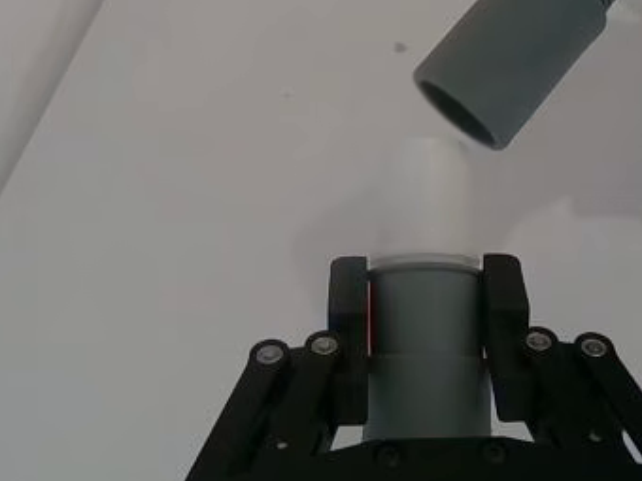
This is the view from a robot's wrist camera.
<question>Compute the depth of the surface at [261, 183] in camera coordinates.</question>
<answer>0.235 m</answer>
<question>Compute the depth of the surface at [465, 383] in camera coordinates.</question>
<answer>0.124 m</answer>
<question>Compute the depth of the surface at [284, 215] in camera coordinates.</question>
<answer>0.228 m</answer>
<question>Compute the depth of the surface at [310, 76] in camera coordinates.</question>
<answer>0.249 m</answer>
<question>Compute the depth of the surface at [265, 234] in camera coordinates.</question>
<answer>0.227 m</answer>
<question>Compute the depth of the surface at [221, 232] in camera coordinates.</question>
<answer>0.231 m</answer>
